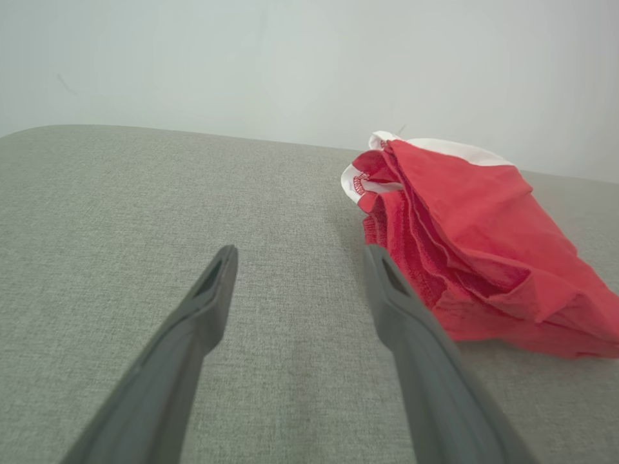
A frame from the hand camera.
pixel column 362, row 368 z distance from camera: 17 cm.
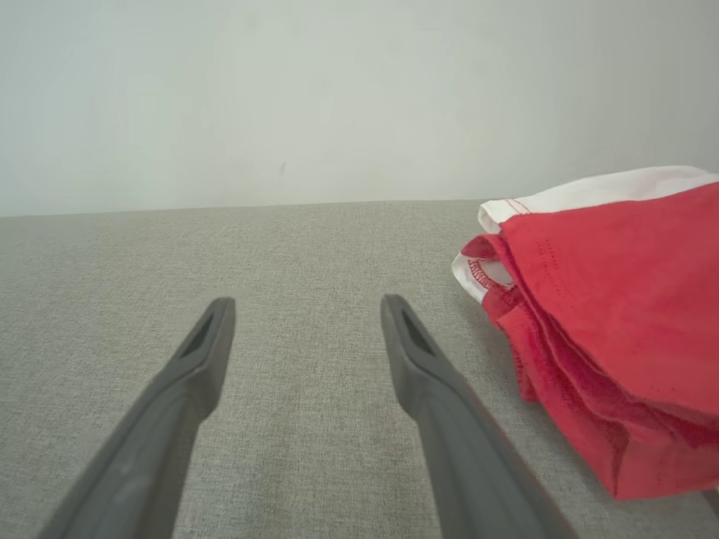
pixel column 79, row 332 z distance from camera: 23 cm.
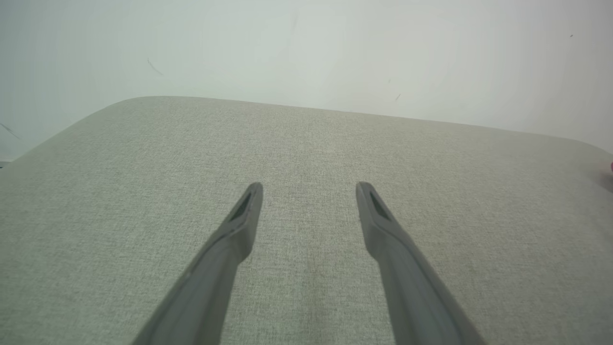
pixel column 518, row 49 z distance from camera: 52 cm.
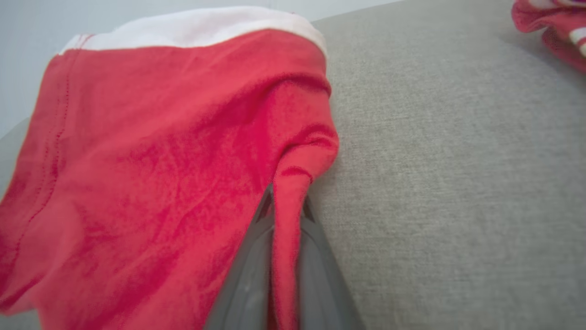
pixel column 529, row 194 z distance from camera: 9 cm.
